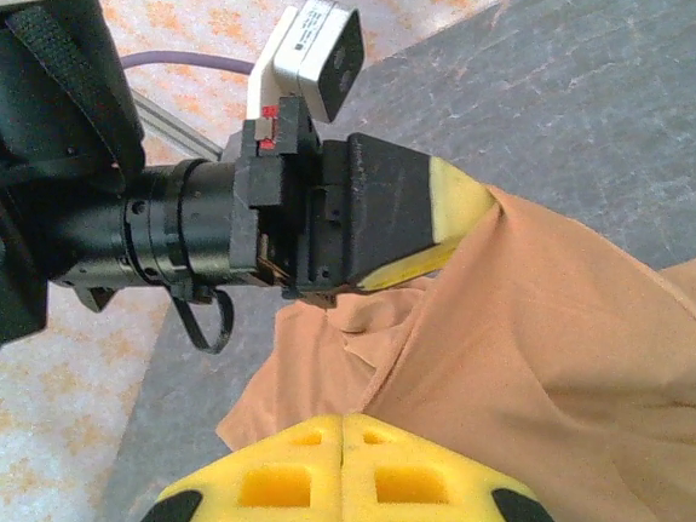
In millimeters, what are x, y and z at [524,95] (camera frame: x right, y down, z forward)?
(166, -156, 442)

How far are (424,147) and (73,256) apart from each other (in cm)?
38.4

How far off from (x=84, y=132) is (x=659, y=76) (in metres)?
0.394

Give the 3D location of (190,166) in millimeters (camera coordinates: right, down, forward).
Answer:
(-68, -41, 205)

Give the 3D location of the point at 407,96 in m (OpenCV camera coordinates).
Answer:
(0.071, -0.197, 0.565)

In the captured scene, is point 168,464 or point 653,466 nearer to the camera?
point 653,466

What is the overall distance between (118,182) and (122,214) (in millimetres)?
14

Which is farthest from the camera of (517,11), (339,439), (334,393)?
(517,11)

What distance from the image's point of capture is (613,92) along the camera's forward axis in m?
0.380

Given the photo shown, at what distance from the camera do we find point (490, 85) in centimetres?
47.7

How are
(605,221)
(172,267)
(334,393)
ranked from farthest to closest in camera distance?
(334,393), (605,221), (172,267)

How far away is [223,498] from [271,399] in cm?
45.1

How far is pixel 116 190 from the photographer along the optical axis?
0.641ft

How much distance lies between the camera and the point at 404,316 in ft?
1.361

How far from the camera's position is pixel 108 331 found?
0.773 metres

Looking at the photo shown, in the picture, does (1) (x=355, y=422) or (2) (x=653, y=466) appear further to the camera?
(2) (x=653, y=466)

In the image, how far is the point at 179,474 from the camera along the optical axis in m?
0.569

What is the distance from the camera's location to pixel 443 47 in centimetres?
55.6

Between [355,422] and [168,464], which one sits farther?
[168,464]

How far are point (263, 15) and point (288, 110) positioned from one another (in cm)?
52.5

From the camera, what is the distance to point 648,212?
1.066ft

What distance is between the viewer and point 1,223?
0.603ft

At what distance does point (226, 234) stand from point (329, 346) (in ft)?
0.966
